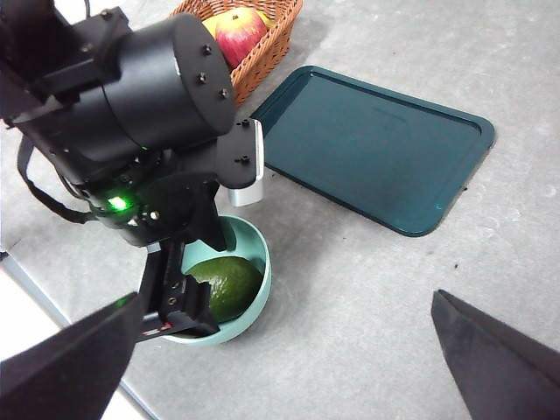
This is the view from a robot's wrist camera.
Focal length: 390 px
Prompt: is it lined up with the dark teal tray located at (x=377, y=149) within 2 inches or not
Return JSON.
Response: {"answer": false}

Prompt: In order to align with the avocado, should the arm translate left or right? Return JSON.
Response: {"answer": "left"}

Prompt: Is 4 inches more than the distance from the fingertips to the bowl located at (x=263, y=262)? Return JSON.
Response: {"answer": false}

